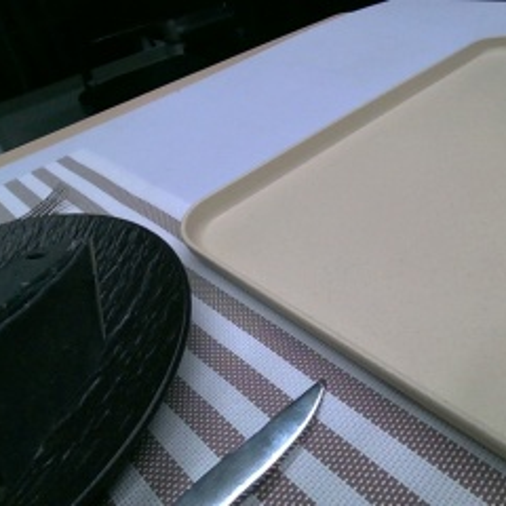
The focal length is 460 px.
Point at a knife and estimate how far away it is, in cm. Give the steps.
Pixel: (228, 479)
Endpoints: (247, 441), (271, 467)
Size in pixels = √((271 - 247)² + (467 - 441)²) = 35 px
True size ≈ 1.2 cm
Depth = focal length · true size / size in pixels = 460 · 1.2 / 35 = 15.8 cm
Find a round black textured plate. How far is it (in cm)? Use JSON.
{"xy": [142, 279], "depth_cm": 21.9}
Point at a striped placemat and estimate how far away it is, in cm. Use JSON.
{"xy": [378, 456], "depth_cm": 15.3}
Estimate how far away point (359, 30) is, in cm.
58.0
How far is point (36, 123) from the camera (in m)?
1.489
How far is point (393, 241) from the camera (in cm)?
23.8
